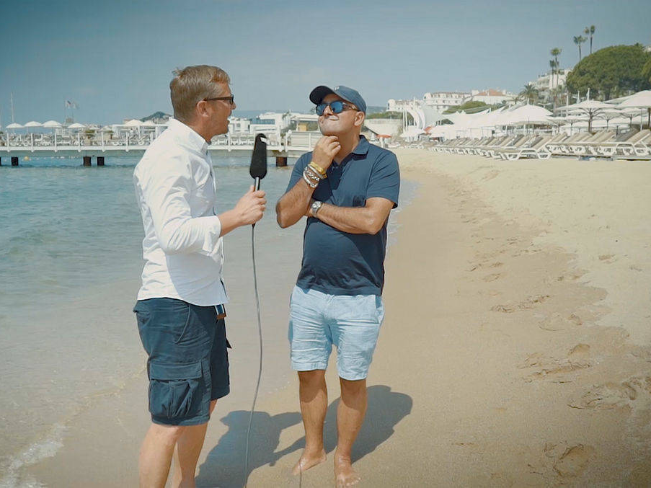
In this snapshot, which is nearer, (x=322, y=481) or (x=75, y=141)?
(x=322, y=481)

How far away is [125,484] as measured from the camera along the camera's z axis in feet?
10.7

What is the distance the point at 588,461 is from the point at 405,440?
37.9 inches

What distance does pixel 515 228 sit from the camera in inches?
394

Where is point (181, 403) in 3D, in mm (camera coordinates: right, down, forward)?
(-569, 629, 2415)

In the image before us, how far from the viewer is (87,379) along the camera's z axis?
481 cm

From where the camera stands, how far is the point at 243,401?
434cm

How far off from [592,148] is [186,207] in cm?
2987

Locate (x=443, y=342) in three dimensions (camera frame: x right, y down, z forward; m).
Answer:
(0.94, 0.78, 4.98)

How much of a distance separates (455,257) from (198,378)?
6720 mm

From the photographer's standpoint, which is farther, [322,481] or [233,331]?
[233,331]

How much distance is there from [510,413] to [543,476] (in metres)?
0.65

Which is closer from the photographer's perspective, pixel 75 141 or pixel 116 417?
pixel 116 417

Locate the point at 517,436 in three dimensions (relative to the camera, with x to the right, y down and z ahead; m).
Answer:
(1.00, 1.00, 3.25)

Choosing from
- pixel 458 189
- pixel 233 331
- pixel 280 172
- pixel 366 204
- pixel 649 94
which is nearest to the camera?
pixel 366 204

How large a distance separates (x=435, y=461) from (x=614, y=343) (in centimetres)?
163

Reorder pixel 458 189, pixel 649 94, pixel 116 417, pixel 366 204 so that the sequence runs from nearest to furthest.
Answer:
pixel 366 204 → pixel 116 417 → pixel 458 189 → pixel 649 94

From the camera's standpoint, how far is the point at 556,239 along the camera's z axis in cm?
803

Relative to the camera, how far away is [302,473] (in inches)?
125

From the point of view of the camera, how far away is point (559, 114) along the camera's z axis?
7425cm

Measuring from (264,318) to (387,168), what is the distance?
387 centimetres

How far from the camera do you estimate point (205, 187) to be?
7.98 ft

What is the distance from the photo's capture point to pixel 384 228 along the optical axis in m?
3.05
